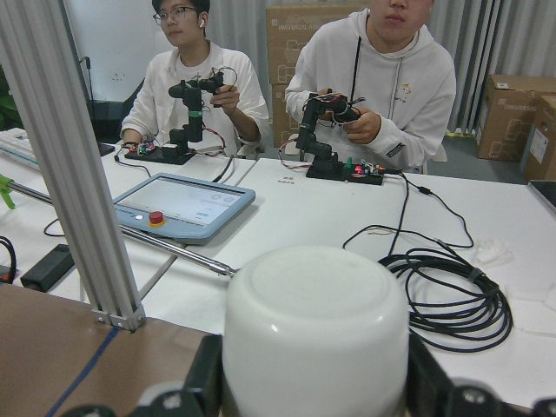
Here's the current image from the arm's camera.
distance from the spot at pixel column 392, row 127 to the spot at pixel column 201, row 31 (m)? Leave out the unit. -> 0.743
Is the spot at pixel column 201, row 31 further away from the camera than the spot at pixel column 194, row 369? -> yep
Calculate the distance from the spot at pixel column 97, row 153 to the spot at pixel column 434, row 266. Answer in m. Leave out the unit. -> 0.591
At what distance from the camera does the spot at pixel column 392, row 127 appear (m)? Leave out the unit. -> 1.222
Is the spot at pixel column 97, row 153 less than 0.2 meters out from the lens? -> nope
